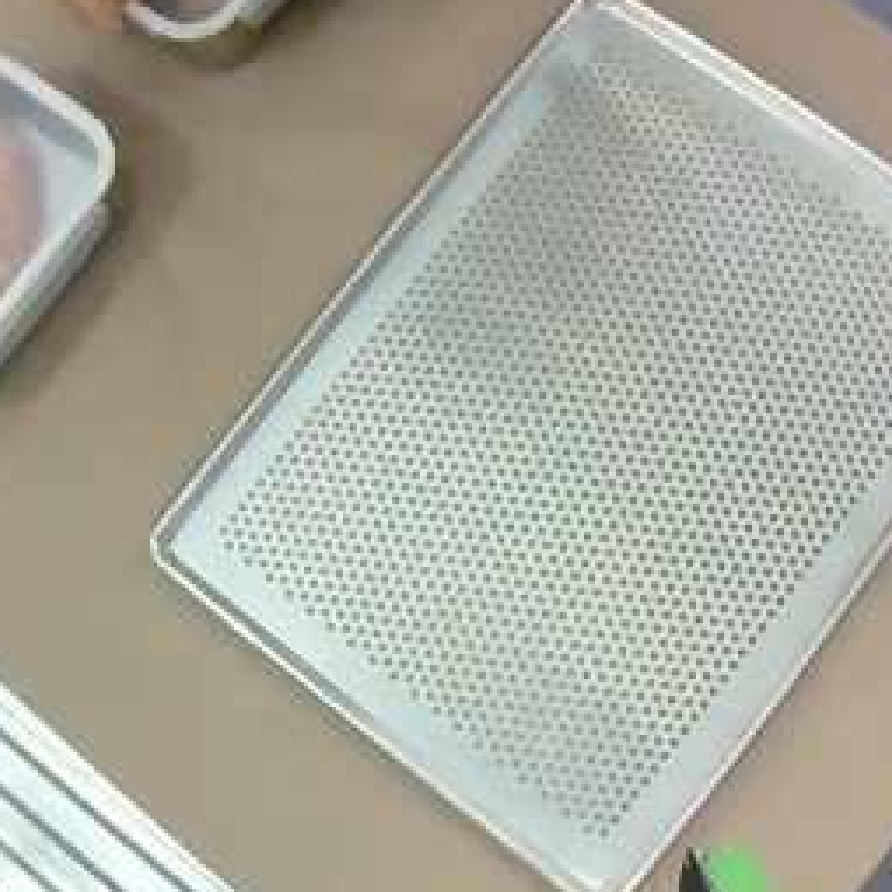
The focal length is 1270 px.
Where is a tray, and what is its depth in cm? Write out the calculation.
Position in the image: (610, 428)
Opposite edges: (375, 252), (838, 614)
Apparent size = √((838 − 375)² + (614 − 252)²) = 588 px
Real size ≈ 30.9 cm
Depth = focal length × real size ÷ apparent size = 1270 × 30.9 ÷ 588 = 66.7 cm
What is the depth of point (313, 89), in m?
0.697
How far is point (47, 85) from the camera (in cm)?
66.6
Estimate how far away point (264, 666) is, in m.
0.659
